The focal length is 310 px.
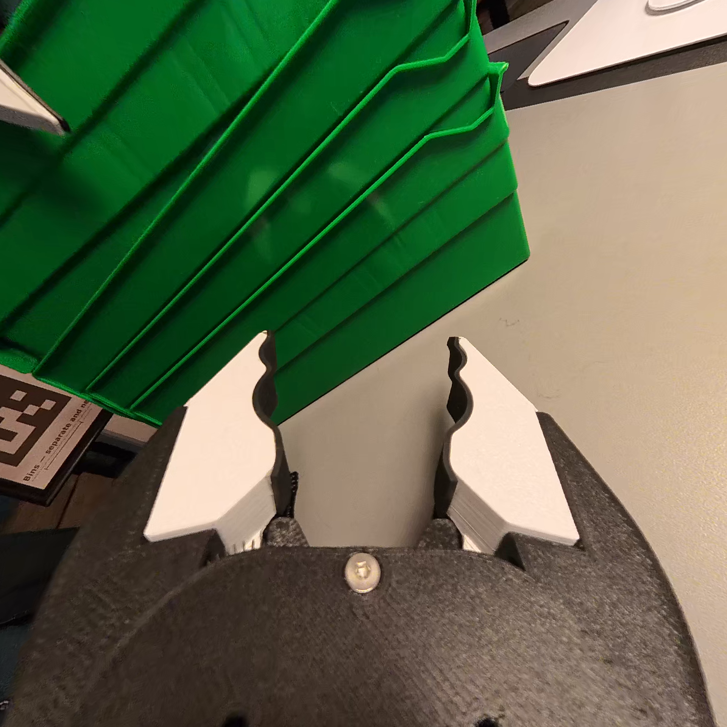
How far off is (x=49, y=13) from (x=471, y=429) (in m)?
0.184

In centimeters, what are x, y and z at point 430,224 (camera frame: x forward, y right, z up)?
(16.3, 3.6, 7.5)

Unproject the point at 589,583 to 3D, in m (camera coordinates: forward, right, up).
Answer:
(0.054, 0.040, -0.039)

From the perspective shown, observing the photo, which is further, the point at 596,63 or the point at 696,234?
the point at 596,63

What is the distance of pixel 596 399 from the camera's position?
13.2 cm

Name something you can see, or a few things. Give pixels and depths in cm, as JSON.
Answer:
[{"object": "nested green bins", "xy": [275, 189], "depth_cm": 13.7}, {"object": "printed card", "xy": [35, 436], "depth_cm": 61.4}]

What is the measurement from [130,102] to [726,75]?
0.306 m

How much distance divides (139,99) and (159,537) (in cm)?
14.6

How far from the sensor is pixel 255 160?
128 mm

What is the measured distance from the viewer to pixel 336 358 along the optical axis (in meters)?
0.221

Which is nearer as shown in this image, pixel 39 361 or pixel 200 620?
pixel 200 620

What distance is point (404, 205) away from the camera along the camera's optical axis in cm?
15.3

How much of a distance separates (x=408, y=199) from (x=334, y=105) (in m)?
0.050

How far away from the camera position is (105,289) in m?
0.149

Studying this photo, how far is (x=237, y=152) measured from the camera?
0.411 feet

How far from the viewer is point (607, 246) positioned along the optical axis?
0.166 metres

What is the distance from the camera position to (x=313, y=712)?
0.038 metres

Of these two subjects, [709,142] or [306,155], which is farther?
[709,142]
